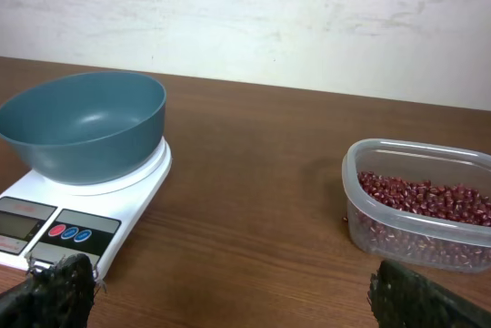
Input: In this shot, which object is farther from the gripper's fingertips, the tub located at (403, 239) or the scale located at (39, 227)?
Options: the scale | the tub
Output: the scale
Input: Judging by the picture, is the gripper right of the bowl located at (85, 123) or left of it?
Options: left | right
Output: right
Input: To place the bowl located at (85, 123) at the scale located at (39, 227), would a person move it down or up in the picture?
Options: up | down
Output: down
